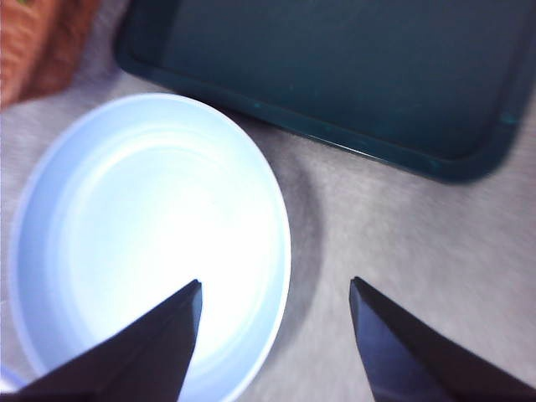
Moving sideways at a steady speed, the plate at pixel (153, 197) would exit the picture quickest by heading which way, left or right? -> Left
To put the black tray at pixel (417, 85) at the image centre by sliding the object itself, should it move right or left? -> Left
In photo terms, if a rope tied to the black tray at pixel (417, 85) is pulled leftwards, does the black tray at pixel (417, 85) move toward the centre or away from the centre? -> Toward the centre
